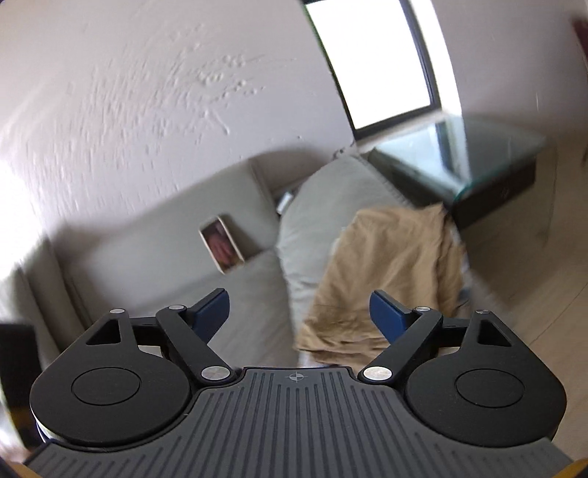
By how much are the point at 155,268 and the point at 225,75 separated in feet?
2.18

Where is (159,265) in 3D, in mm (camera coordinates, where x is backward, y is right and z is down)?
(-846, -453, 89)

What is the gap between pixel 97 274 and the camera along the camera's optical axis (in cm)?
84.2

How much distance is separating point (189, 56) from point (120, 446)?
0.91m

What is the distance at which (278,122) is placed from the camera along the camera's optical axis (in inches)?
32.58

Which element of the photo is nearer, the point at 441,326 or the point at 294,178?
the point at 441,326

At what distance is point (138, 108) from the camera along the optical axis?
69.3 centimetres

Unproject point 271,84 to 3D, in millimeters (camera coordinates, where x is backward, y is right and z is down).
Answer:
(-764, -72, -483)

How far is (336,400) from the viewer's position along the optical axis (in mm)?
51

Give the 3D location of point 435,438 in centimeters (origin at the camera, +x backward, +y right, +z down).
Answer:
(-3.6, 2.6, 3.8)

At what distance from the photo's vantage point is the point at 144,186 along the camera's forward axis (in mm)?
811

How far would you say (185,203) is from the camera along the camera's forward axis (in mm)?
810

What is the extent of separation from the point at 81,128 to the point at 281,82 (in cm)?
69.1

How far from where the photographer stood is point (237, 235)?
32.56 inches

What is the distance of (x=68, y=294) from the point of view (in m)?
0.85

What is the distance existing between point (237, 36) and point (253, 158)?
0.41 metres

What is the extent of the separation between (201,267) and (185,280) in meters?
0.08

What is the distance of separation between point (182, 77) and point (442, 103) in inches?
42.03

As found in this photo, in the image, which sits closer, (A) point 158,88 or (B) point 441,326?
(B) point 441,326

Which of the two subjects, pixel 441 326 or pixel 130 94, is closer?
pixel 441 326

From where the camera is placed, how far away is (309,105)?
82.2 centimetres
